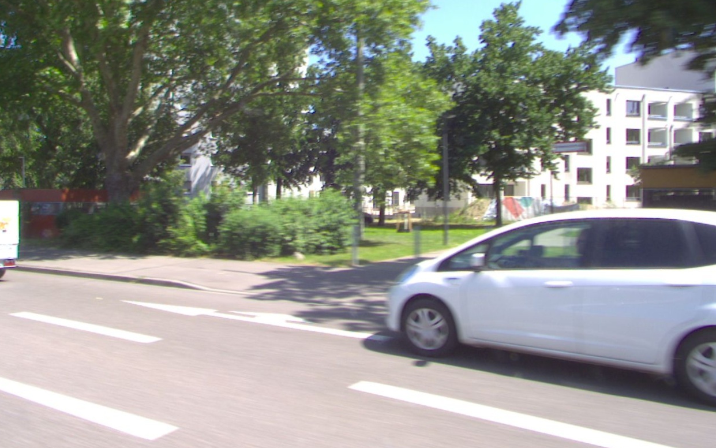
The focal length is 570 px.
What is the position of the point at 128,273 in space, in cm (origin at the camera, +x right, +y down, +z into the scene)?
(-506, 105, 1210)

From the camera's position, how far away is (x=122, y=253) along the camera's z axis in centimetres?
1624

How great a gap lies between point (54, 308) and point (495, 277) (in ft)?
21.8

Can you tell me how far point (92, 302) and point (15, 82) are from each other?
46.8 ft

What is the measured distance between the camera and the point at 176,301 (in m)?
9.47

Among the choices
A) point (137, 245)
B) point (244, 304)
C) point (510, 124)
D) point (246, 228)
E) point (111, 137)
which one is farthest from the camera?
point (510, 124)

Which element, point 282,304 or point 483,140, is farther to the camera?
point 483,140

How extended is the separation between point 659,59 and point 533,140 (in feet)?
72.6

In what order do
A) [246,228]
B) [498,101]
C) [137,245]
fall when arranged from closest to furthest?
[246,228], [137,245], [498,101]

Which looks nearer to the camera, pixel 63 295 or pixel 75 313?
pixel 75 313

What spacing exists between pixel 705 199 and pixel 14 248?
16109 mm

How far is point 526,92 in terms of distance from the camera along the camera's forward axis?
108 feet

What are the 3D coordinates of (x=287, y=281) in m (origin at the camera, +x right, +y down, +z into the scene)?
(-1.45, 1.11, 11.34)

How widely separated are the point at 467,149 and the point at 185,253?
72.0 ft

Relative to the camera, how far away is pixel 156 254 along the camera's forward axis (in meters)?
16.0

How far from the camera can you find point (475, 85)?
109ft

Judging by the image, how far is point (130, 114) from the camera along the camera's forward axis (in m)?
19.2

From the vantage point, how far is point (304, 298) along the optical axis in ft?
32.2

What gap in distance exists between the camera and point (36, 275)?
12669 millimetres

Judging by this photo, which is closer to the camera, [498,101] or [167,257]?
[167,257]

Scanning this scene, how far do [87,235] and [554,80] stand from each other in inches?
1101

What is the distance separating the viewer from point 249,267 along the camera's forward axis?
13.2 meters

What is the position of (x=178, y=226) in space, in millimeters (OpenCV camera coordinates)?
(-5216, 56, 16006)
